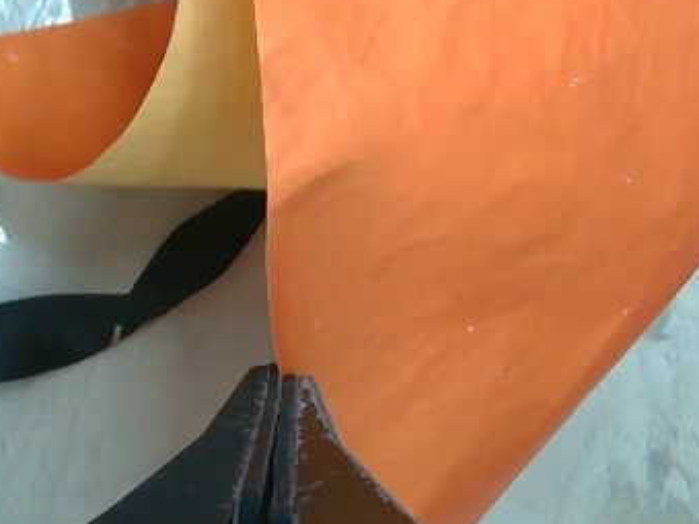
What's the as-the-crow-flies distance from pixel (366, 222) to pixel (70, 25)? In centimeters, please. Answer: 12.9
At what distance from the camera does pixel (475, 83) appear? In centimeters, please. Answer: 16.7
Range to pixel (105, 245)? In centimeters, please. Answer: 23.7
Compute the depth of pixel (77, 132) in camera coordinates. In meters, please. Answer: 0.223
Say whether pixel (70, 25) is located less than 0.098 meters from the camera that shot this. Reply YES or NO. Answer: NO
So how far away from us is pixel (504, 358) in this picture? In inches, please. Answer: 7.5
